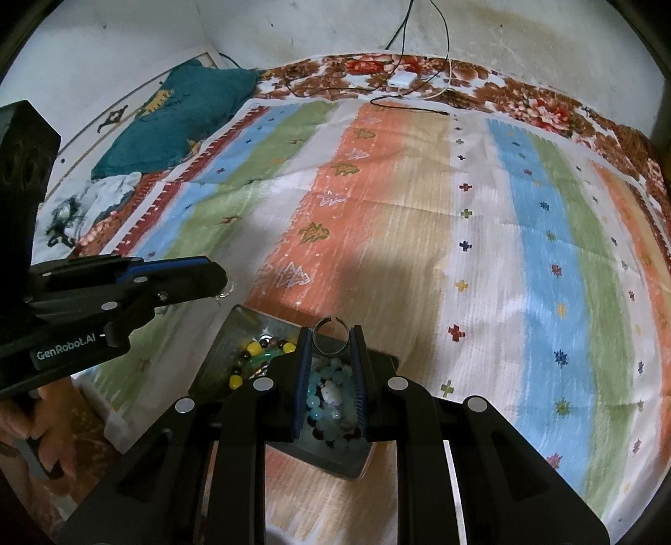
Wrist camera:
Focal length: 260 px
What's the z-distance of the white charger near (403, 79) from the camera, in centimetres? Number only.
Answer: 63.0
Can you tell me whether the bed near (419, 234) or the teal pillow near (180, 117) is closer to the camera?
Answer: bed
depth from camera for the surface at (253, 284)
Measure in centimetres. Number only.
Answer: 29.3
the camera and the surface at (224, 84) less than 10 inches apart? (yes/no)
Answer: no
